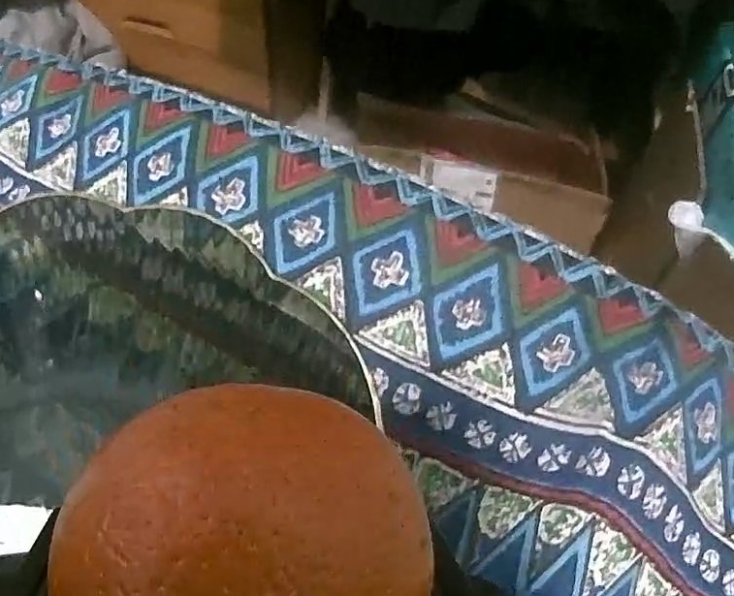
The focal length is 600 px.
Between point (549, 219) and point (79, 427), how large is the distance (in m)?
0.502

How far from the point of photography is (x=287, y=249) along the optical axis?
23.3 cm

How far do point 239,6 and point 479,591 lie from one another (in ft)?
2.267

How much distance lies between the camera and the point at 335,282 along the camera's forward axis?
8.95 inches

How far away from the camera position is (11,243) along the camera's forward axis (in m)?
0.226

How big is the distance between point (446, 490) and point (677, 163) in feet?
1.226

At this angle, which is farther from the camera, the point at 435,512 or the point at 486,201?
the point at 486,201

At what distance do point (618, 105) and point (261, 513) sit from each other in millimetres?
641

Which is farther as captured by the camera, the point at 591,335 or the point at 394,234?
the point at 394,234

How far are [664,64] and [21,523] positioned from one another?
0.547 metres

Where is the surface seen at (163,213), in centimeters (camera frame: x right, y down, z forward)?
(-6.7, -2.9, 19.0)

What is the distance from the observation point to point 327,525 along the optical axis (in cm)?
7.2

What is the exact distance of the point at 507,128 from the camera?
641 mm

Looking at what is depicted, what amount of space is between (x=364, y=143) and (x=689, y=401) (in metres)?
0.514

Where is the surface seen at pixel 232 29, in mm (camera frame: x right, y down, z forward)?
(-148, -331, 666)

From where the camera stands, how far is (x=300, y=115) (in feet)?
2.630

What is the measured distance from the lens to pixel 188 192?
24.2 centimetres

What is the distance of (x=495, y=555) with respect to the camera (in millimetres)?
164

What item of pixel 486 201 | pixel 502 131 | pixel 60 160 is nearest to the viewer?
pixel 60 160

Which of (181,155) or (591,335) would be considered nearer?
(591,335)

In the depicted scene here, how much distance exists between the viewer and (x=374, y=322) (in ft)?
0.726

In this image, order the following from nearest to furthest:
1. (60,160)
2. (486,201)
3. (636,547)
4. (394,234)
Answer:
(636,547), (394,234), (60,160), (486,201)

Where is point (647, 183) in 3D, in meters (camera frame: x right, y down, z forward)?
(0.255, -0.107, 0.492)
